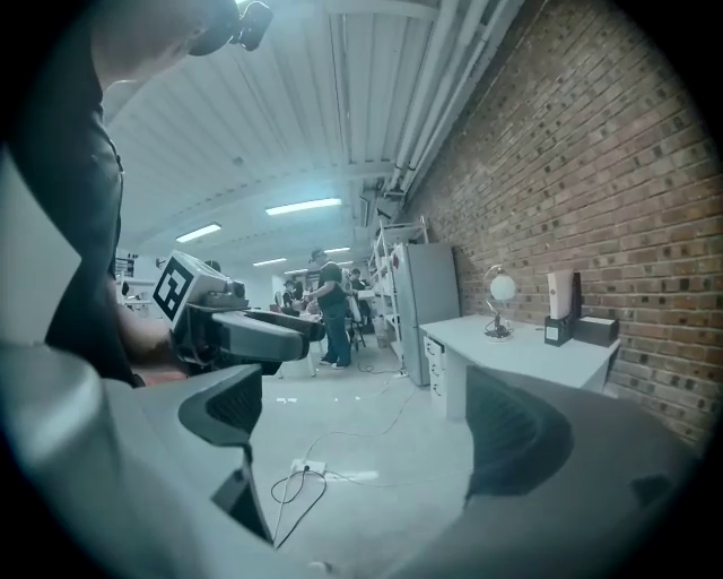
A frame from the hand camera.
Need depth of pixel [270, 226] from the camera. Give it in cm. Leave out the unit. 358.8
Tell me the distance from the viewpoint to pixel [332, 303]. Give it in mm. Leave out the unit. 2219
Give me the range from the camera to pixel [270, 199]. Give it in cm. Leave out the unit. 258.7
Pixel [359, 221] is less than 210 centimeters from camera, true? no
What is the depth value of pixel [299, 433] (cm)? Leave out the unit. 108.4
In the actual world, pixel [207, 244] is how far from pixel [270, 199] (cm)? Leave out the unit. 286.3
